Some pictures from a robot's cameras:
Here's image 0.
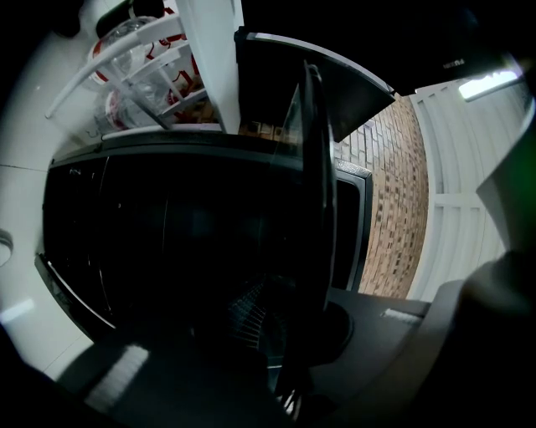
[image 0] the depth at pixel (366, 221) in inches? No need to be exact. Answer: 7 inches
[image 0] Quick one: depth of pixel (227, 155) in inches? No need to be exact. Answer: 6 inches
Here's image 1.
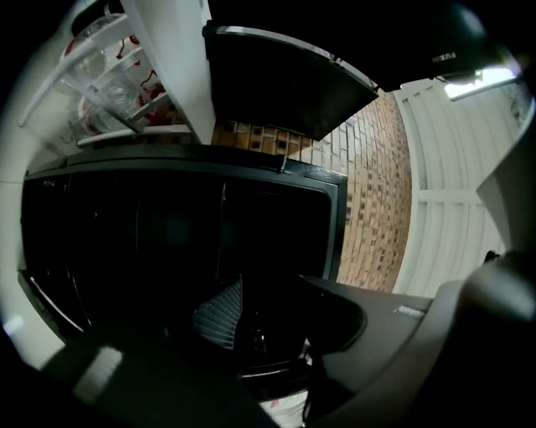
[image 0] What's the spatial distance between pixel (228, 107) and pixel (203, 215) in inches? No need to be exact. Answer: 13 inches
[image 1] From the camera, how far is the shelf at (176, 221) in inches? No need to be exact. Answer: 12 inches
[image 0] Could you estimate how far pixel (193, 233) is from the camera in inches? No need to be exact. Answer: 13 inches
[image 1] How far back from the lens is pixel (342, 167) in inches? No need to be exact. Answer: 24 inches
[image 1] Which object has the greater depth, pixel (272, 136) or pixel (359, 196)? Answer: pixel (359, 196)
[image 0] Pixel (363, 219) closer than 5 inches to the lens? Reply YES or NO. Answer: NO
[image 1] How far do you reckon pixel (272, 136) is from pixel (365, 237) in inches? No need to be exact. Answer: 32 inches
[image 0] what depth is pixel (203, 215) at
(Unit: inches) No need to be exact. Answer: 14 inches
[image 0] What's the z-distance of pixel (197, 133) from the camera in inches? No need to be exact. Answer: 5 inches
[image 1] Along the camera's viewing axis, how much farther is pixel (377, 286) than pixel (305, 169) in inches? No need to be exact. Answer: 25 inches
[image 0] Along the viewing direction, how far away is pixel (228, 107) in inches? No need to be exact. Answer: 12 inches
